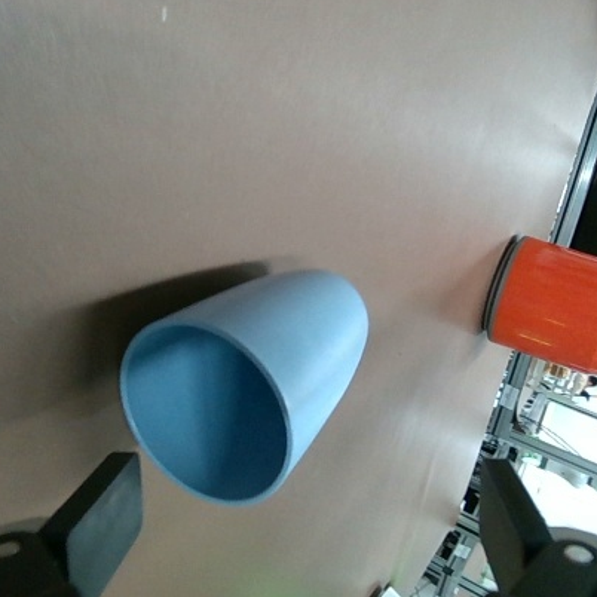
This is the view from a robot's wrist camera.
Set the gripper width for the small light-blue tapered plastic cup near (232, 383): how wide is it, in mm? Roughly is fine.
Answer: Somewhere near 75 millimeters.
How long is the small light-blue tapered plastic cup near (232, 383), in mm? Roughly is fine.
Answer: I'd put the small light-blue tapered plastic cup near (232, 383) at 105 millimeters.
